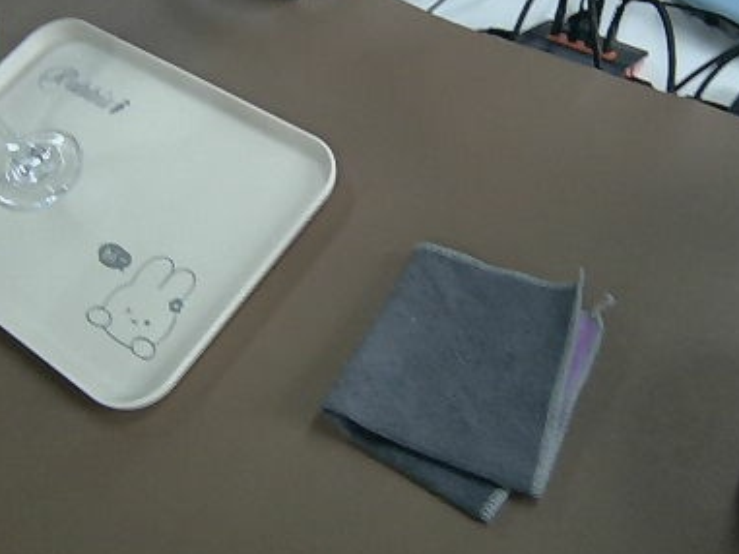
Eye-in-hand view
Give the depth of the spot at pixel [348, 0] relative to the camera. 67.6 centimeters.
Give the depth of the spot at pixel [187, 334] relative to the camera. 56.1 centimeters.
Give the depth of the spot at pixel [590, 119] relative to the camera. 58.6 centimeters.
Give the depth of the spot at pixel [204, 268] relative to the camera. 58.3 centimeters.
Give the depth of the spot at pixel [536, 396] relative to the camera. 49.3 centimeters.
